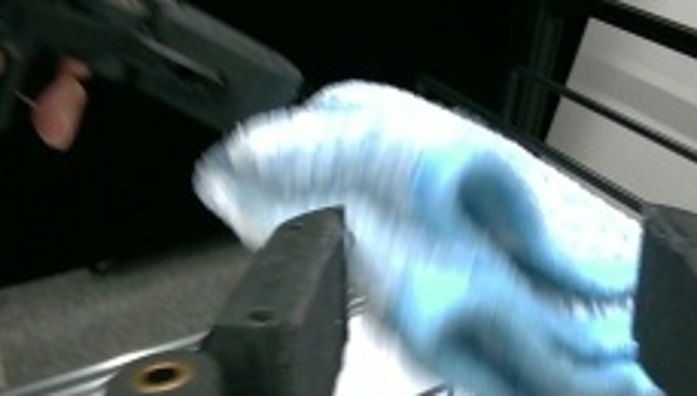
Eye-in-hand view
Estimate the distance from the camera to point [476, 65]. (Unit: meters) Answer in JSON.

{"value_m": 1.60}

Give the depth of point [677, 68] relative to the camera. (Unit: meters) Answer in JSON.

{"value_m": 1.40}

If you measured from the camera, would point [123, 114] or point [229, 248] be closer? Answer in JSON.

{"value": "point [123, 114]"}

When you look at this photo, can you tell me which of the two, point [98, 251] or point [266, 260], is positioned farther away from the camera that took it? Answer in JSON.

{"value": "point [98, 251]"}

Report the depth value at point [278, 22]. (Unit: meters) Answer in JSON.

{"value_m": 1.32}

